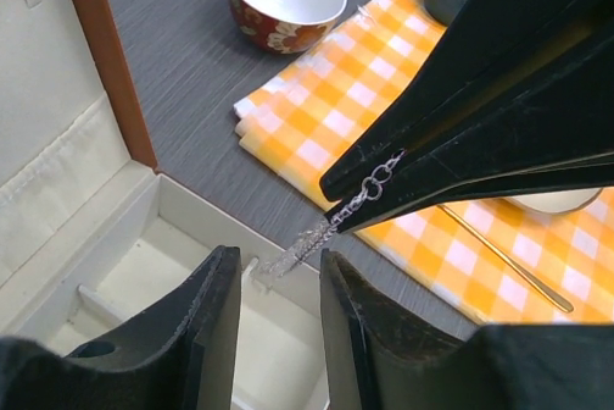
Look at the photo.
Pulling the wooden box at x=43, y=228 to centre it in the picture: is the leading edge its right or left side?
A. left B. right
B
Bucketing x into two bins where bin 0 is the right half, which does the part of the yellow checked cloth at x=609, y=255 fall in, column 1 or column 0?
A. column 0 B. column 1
A
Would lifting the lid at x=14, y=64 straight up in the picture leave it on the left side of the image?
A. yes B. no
A
